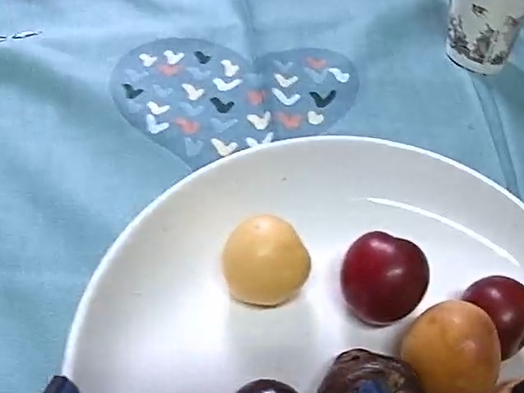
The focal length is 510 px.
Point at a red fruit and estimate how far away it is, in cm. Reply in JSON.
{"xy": [383, 270], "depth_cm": 20.3}
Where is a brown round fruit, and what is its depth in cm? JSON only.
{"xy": [452, 344], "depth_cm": 17.8}
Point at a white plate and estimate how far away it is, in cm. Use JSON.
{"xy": [159, 348], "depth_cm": 21.2}
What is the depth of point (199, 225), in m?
0.232
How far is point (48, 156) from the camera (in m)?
0.283
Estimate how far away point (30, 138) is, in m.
0.291
